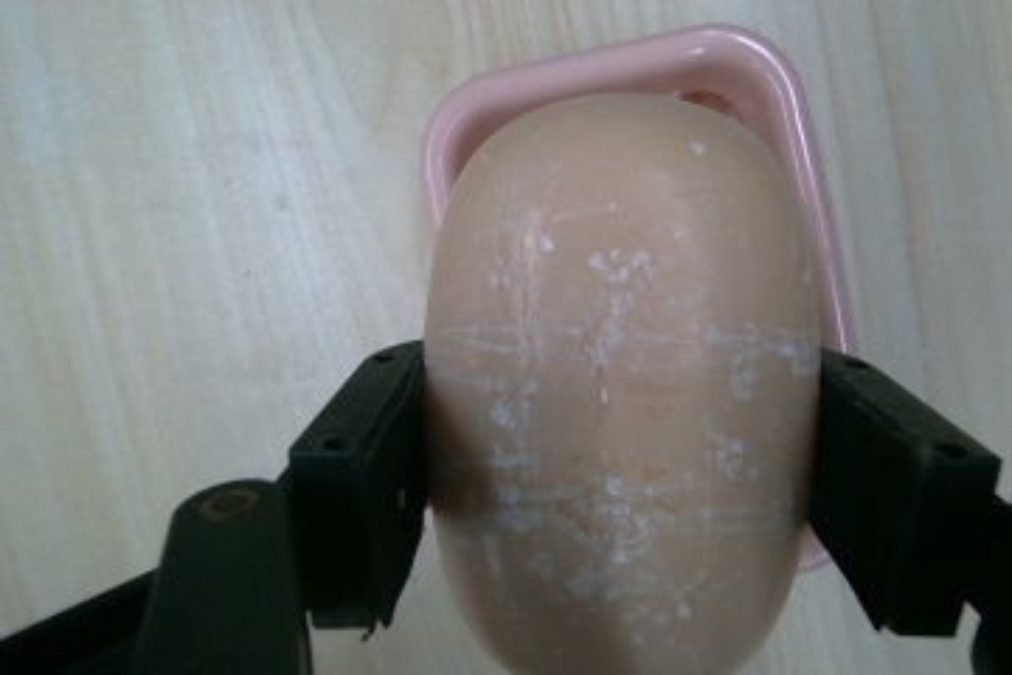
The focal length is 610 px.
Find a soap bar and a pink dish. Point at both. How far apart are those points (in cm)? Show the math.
Soap bar: at (622, 338), depth: about 7.2 cm
Pink dish: at (715, 63), depth: about 12.5 cm
Gap in the image plane: about 6.2 cm
Depth gap = 12.5 - 7.2 = 5.3 cm
Distance = sqrt(gap in the image plane^2 + depth gap^2) = sqrt(6.2^2 + 5.3^2) = 8.2 cm
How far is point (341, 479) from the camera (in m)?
0.07
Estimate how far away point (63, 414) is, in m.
0.17
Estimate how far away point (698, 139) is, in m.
0.08
